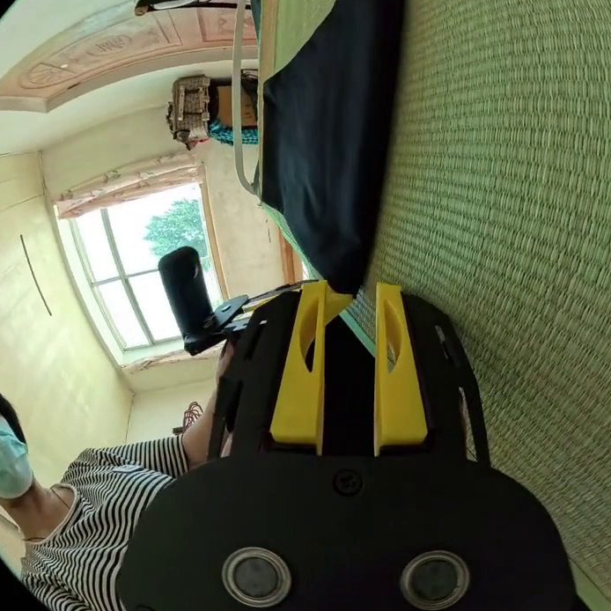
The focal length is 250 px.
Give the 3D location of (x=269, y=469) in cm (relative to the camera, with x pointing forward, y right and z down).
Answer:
(5.0, -0.9, 3.7)

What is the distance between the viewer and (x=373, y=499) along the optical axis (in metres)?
0.04

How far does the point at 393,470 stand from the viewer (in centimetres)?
4.5

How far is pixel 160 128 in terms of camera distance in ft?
7.01

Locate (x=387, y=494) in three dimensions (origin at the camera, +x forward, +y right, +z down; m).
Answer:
(0.042, 0.015, 0.040)

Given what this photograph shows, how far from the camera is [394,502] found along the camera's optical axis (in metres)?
0.04

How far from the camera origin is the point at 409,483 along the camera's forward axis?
4.2 cm

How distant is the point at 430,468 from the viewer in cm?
4.4

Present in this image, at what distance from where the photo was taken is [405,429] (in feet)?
0.20

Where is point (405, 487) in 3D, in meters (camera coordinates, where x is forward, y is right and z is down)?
(0.042, 0.020, 0.040)

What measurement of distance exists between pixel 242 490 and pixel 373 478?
29mm

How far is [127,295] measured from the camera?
10.811ft

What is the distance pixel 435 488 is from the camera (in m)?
0.04
